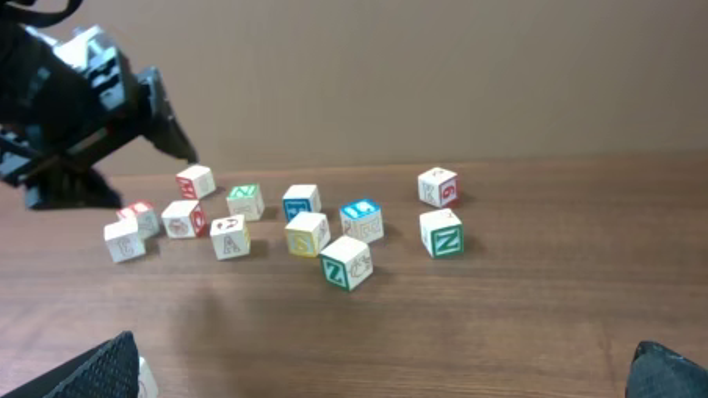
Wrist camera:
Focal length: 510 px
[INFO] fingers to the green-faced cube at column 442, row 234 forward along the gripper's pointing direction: 31.2 centimetres
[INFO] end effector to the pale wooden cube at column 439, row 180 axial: 40.1 centimetres
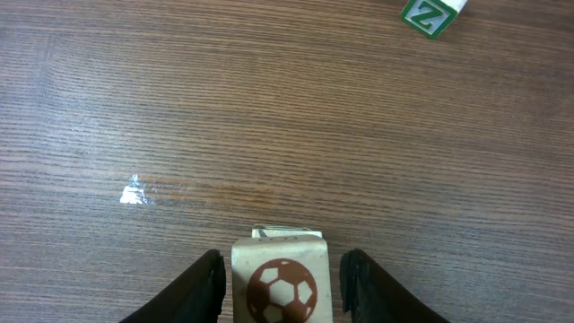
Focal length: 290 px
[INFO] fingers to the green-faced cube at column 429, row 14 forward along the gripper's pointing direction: 14.5 centimetres
